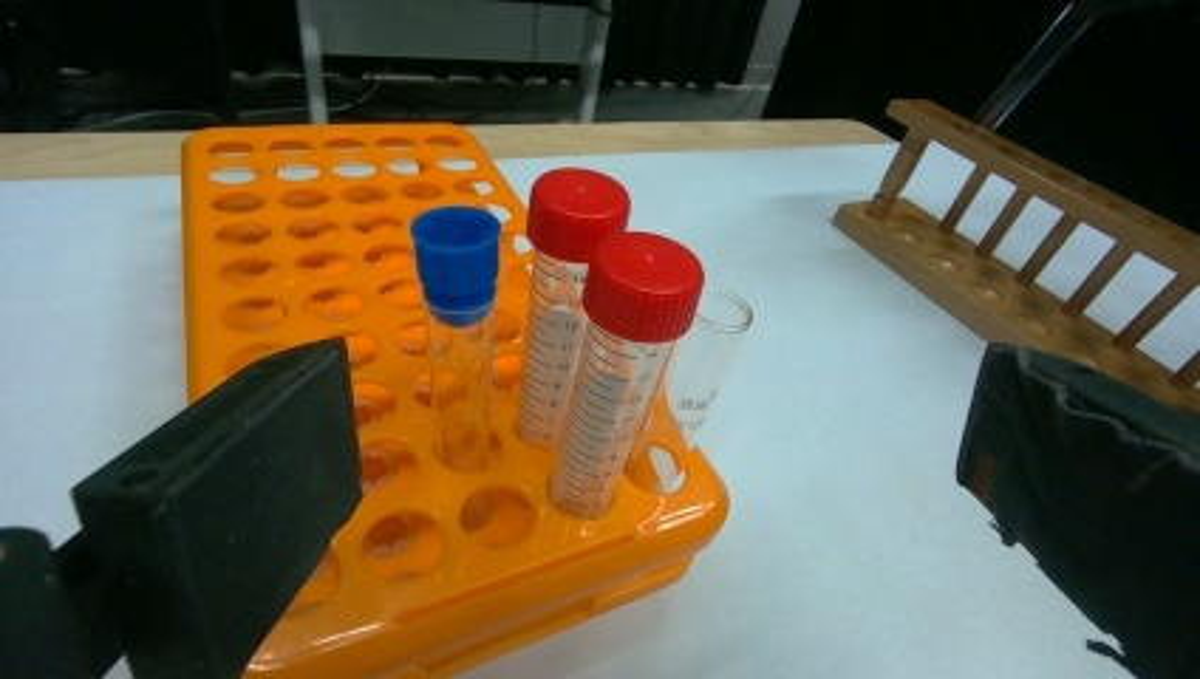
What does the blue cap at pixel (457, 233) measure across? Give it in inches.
0.6 inches
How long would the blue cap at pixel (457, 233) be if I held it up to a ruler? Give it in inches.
0.9 inches
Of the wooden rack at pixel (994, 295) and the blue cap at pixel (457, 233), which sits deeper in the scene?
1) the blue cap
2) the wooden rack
2
